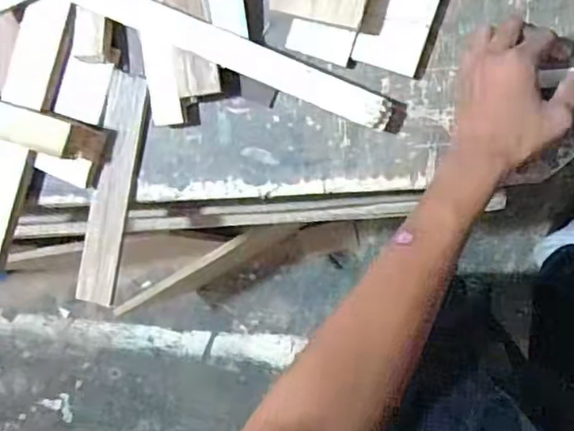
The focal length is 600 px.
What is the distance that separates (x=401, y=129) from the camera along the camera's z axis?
0.555 m

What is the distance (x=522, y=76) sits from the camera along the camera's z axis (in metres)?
0.466

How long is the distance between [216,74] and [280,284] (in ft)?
3.217

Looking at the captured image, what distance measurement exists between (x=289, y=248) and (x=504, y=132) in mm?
1023

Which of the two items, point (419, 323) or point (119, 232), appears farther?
point (119, 232)

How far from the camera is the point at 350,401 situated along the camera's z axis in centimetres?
37.1

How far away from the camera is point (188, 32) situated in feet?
1.804

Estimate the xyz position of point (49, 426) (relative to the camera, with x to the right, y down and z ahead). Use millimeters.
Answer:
(-630, 563, 1693)

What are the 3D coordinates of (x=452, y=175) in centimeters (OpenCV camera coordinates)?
(12.7, -3.1, 44.9)

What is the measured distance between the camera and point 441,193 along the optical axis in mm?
443

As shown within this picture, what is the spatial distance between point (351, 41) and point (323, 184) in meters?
0.136

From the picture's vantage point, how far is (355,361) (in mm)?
384

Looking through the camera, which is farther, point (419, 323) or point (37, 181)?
point (37, 181)

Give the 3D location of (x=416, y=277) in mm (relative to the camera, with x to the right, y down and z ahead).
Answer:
(92, 43, 419)

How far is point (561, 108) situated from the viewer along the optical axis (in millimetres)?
460

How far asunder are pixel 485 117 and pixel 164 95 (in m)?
0.298

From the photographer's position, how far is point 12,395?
1682mm

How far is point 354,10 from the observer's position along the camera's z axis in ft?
1.662

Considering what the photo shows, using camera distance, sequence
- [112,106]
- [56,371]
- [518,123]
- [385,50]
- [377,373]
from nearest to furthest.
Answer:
[377,373]
[518,123]
[385,50]
[112,106]
[56,371]

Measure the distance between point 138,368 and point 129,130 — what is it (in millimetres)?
1128

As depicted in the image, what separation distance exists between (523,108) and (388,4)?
0.158m

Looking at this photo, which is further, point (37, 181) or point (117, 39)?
point (37, 181)

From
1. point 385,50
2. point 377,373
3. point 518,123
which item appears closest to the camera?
point 377,373
